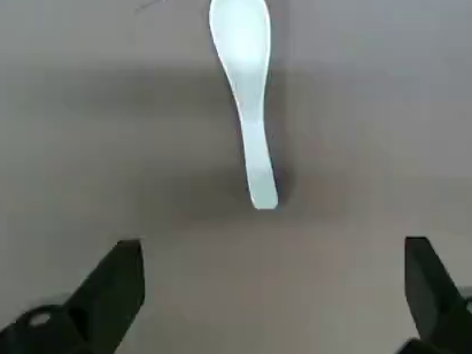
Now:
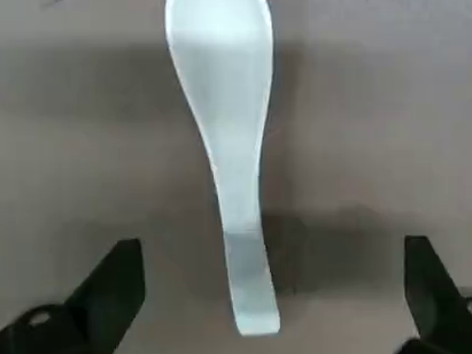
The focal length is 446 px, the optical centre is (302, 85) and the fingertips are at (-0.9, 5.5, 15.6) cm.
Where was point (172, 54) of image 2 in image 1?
[219, 55]
